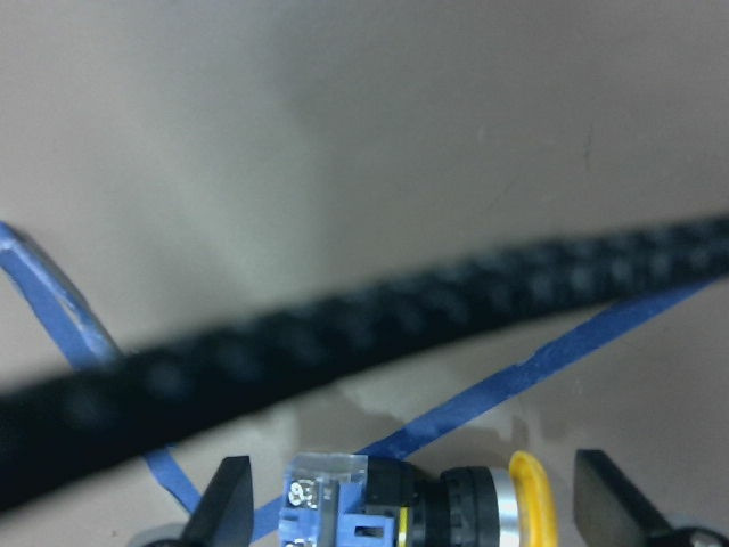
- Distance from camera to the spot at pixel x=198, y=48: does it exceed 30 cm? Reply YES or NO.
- NO
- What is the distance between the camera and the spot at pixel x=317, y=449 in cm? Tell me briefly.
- About 18.1 cm from the camera.
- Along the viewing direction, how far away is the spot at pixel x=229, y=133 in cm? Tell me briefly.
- It's about 16.4 cm away.
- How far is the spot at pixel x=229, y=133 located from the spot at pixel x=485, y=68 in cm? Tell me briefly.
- It comes to 8.0 cm.
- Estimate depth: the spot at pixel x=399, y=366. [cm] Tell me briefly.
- The spot at pixel x=399, y=366 sits about 17.4 cm away.
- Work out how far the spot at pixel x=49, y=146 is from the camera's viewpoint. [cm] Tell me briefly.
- About 16.7 cm from the camera.
